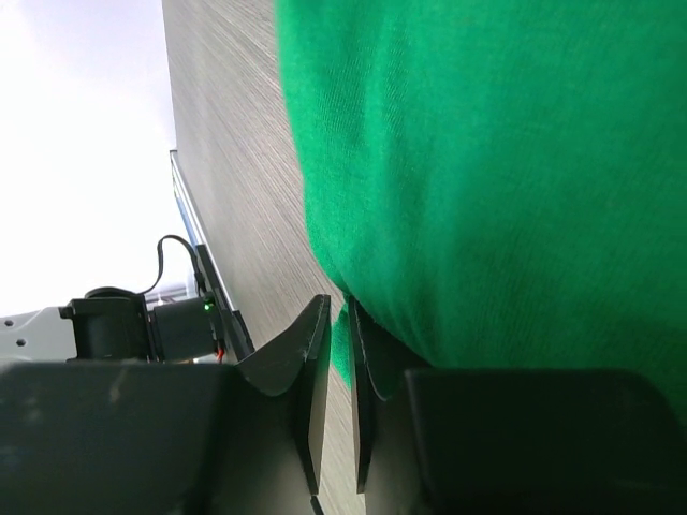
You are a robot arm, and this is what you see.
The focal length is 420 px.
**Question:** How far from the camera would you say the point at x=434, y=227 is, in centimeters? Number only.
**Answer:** 9.9

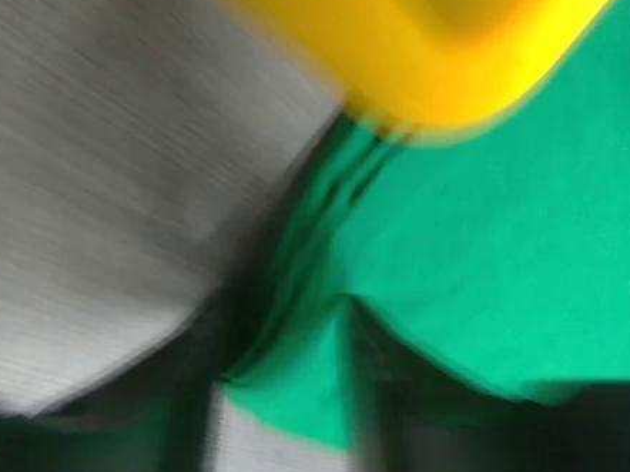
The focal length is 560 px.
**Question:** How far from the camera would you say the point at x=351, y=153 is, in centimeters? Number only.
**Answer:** 14.1

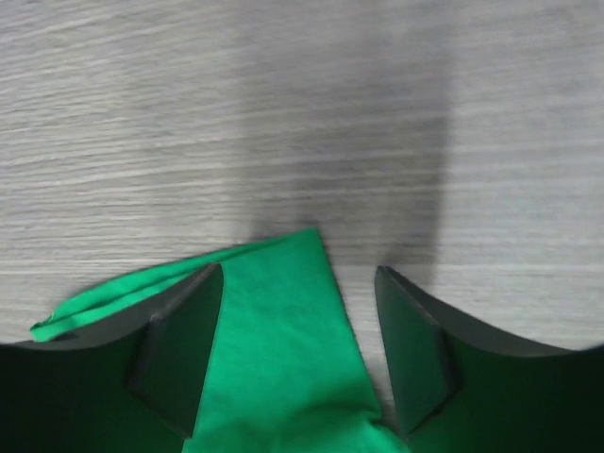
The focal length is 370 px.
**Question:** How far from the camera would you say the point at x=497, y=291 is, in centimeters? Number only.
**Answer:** 14.6

